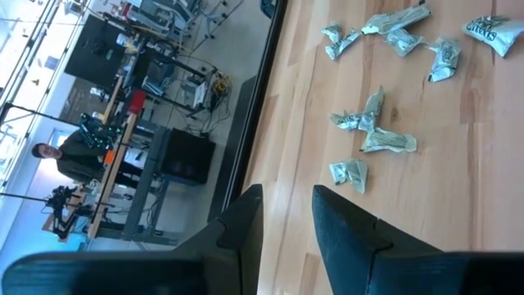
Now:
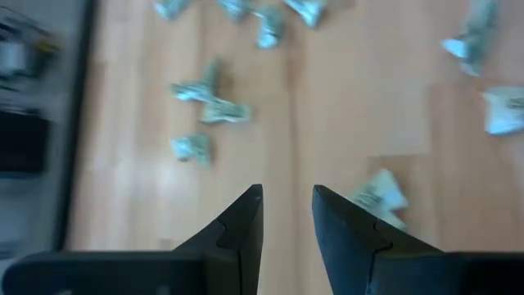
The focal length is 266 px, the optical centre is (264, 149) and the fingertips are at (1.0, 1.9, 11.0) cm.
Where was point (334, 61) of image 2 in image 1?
out of view
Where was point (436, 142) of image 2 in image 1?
out of view
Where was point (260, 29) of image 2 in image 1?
[434, 62]
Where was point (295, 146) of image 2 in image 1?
[471, 182]
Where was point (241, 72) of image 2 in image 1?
[408, 104]
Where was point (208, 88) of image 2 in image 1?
[370, 118]
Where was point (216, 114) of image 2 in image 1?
[377, 143]
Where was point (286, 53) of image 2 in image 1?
[465, 85]
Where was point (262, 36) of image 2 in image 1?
[435, 69]
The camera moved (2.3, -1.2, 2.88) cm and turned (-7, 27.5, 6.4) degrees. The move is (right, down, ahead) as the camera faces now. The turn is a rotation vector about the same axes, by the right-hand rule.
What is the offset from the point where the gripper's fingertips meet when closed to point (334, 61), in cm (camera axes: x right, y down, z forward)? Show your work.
Match in image 1: out of view, so can't triangulate
Depth by eye ≈ 22.4 cm
Right of the camera = (x - centre x) * depth / focal length = (334 - 264) * 22.4 / 266 = 5.9 cm
Down from the camera = (y - centre y) * depth / focal length = (61 - 149) * 22.4 / 266 = -7.4 cm
From the fingertips = (right, down, depth) - fingertips = (5.9, -7.4, 22.4) - (1.0, 1.9, 11.0) = (4.9, -9.3, 11.4) cm
Between the fingers? no
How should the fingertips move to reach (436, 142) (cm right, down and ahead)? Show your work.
Match in image 1: out of view, so can't triangulate
Depth by eye ≈ 18.0 cm
Right of the camera ≈ 11.8 cm
Down from the camera ≈ -0.5 cm
From the fingertips = (right, down, depth) - fingertips = (11.8, -0.5, 18.0) - (1.0, 1.9, 11.0) = (10.8, -2.4, 7.0) cm
Between the fingers? no
